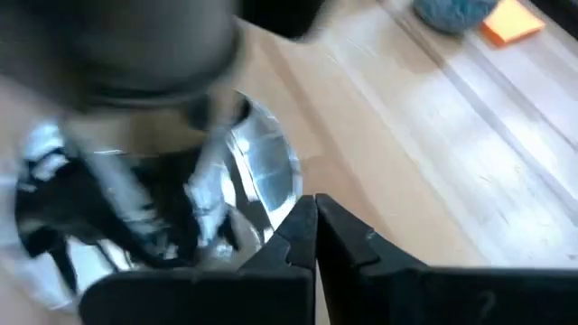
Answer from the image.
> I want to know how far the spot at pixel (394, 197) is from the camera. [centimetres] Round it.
14 centimetres.
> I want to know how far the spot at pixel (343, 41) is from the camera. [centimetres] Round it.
20 centimetres.
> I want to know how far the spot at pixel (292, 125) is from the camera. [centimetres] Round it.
15 centimetres.
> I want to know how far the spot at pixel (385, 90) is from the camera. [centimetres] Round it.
18 centimetres.
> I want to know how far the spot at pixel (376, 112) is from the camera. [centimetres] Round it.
17 centimetres.
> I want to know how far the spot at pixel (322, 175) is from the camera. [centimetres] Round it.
14 centimetres.
